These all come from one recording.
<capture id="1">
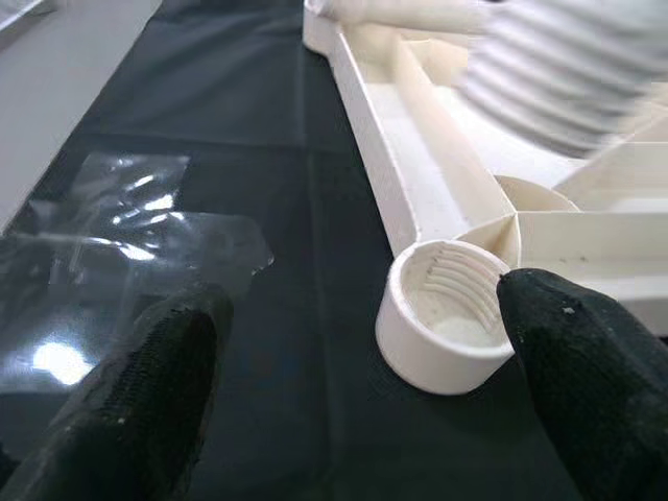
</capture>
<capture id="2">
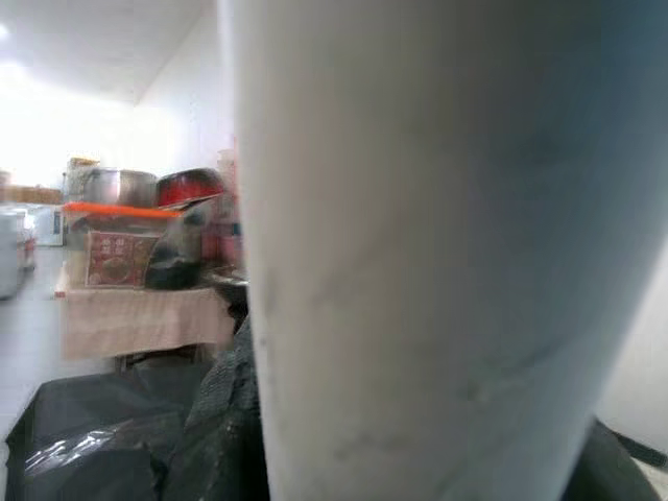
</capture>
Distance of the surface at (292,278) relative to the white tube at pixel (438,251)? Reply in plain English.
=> roughly 2.1cm
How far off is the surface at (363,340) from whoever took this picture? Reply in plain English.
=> I'd say 5.6cm.
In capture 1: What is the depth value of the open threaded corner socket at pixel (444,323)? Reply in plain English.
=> The camera is 22.7cm from the open threaded corner socket at pixel (444,323).
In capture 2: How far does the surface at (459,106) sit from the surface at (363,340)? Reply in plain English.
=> I'd say 3.1cm.
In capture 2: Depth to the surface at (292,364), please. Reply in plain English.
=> I'd say 6.0cm.
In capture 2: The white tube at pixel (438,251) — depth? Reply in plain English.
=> Depth: 5.4cm.
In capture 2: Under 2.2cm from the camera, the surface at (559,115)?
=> No.
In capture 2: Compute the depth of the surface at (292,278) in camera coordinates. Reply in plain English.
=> It's roughly 6.0cm from the lens.
